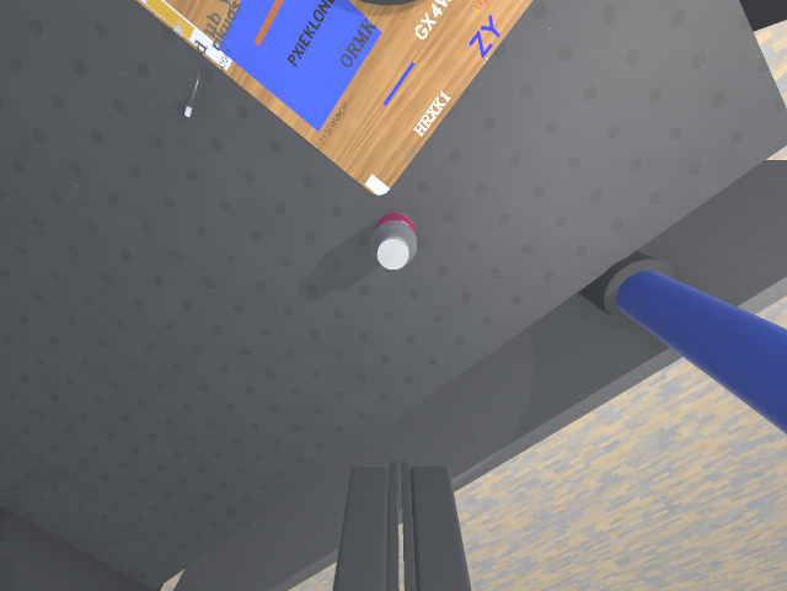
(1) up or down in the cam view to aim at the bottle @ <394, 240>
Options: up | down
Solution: up
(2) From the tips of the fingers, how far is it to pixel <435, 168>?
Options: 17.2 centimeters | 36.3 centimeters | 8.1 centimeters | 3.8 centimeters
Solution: 36.3 centimeters
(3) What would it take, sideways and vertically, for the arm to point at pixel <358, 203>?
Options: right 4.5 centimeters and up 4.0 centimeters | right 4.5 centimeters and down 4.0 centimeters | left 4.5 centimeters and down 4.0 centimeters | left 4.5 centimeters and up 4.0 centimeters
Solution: left 4.5 centimeters and up 4.0 centimeters
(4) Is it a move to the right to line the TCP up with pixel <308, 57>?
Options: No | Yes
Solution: No
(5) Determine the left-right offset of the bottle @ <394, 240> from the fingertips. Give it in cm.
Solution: Left 0.2 centimeters.
